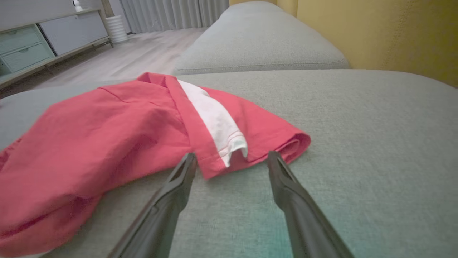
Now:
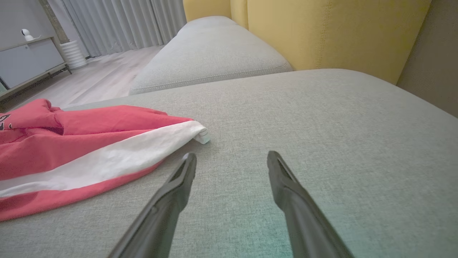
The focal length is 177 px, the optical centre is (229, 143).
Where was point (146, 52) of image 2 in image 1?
[184, 33]
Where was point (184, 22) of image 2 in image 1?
[226, 5]
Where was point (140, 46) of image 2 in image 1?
[179, 26]
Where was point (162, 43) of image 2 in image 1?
[201, 25]
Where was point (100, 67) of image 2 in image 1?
[139, 44]
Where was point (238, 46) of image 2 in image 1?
[290, 34]
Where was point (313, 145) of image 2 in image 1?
[405, 162]
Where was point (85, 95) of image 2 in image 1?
[124, 70]
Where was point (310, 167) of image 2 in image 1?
[405, 189]
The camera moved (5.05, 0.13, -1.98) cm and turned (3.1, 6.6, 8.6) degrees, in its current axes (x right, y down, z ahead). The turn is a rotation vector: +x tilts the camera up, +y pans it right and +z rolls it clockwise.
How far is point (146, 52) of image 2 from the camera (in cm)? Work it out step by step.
Match in image 1: (184, 33)
Lens distortion: small
Without the rotation = (184, 33) rotated by (-3.1, -6.6, -8.6) degrees = (148, 51)
Parallax in x = 148 - 146 = 2 px, too small to triangulate
Depth by eye ≈ 282.2 cm
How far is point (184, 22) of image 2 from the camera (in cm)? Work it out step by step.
Match in image 1: (226, 5)
Lens distortion: small
Without the rotation = (226, 5) rotated by (-3.1, -6.6, -8.6) degrees = (187, 21)
Parallax in x = 187 - 184 = 3 px, too small to triangulate
Depth by eye ≈ 306.4 cm
